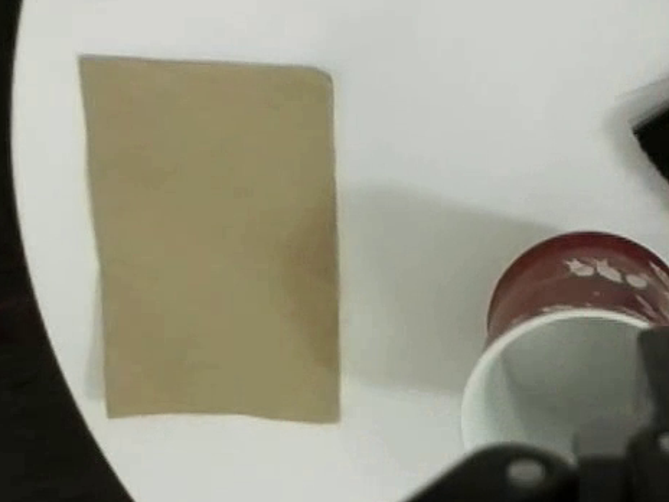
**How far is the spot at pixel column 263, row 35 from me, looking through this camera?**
45.4 cm

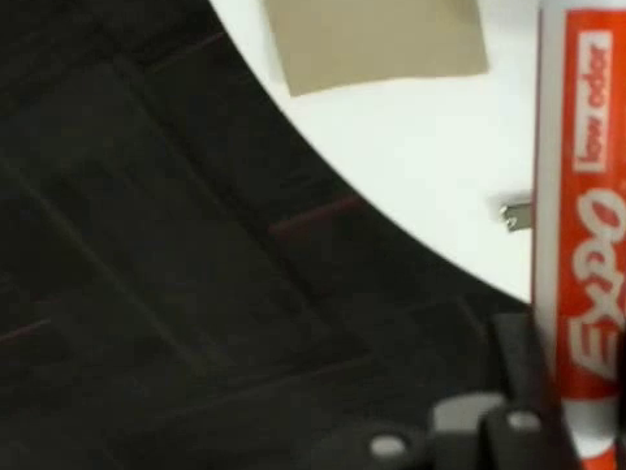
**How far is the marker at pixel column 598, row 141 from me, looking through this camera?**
14.7 cm

